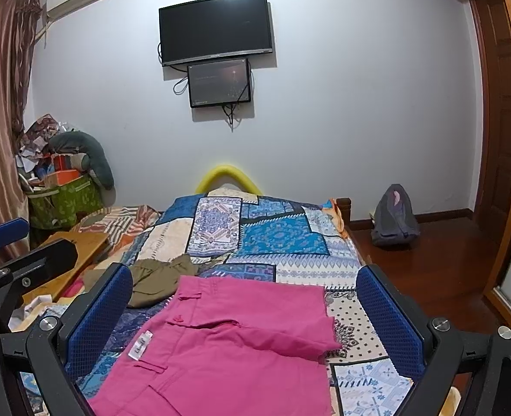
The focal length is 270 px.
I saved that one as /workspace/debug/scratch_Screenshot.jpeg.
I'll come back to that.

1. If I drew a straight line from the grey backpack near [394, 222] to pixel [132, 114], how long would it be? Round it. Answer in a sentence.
It comes to 6ft.
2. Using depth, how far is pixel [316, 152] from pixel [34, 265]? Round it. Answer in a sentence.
They're about 6ft apart.
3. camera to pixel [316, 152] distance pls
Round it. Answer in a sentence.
I'd estimate 6ft.
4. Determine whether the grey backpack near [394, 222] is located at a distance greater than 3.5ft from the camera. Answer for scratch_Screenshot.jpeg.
yep
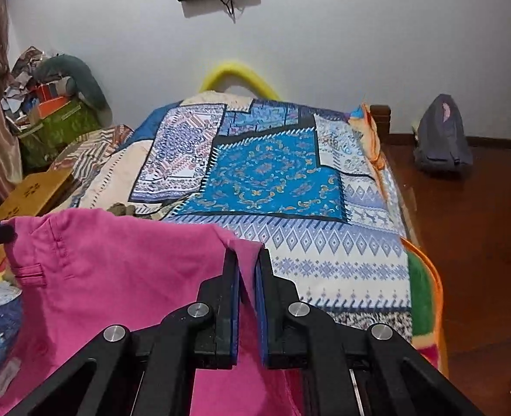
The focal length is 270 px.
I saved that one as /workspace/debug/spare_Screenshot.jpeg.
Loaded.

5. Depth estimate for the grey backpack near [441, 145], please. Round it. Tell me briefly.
Looks like 4ft.
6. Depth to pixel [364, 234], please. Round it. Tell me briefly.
1ft or so.
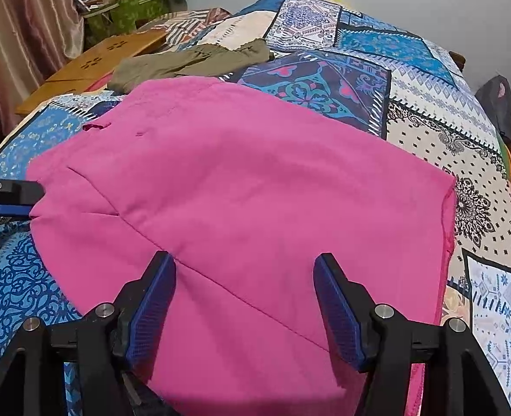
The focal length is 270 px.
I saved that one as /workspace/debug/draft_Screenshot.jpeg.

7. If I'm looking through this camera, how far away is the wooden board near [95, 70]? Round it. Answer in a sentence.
Its depth is about 2ft.
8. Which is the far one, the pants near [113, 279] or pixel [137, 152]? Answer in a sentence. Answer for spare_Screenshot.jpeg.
Pixel [137, 152] is more distant.
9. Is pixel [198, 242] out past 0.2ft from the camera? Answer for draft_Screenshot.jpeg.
yep
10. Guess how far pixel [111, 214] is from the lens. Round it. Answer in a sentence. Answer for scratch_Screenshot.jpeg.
Its depth is about 4ft.
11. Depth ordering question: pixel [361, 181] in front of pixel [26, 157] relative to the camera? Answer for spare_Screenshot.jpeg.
yep
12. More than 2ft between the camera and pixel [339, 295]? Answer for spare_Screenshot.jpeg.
nope
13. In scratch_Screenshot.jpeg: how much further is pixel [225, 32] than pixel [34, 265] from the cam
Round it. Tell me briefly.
4ft more distance.
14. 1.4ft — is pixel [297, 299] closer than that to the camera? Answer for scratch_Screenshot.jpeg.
nope
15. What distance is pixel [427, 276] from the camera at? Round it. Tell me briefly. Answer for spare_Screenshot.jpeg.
Depth: 1ft.
